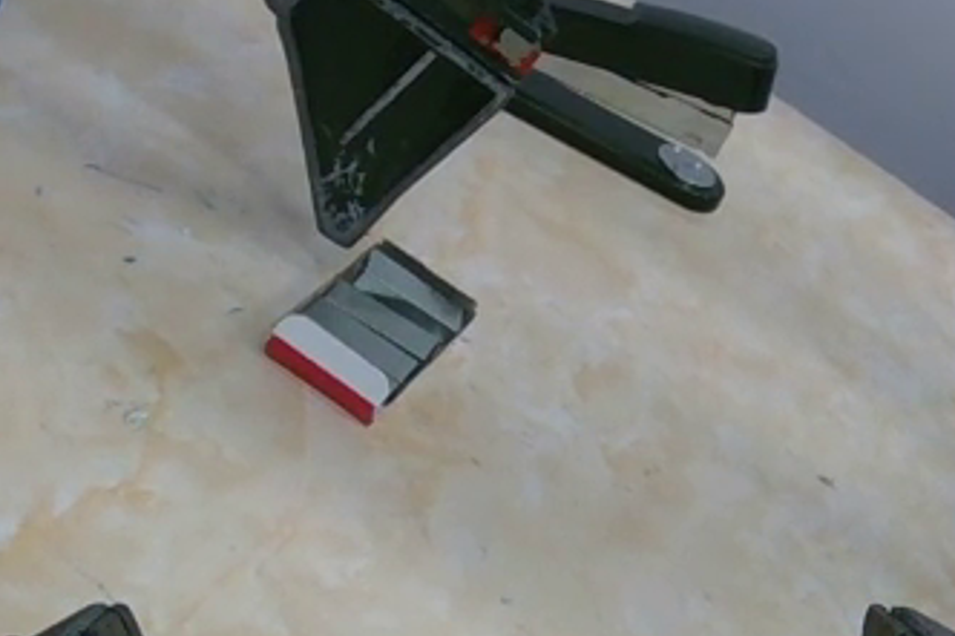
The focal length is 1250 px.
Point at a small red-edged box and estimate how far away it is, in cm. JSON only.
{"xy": [361, 341], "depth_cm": 37.5}
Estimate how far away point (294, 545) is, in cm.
32.5
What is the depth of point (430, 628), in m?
0.327
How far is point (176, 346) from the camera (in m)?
0.354
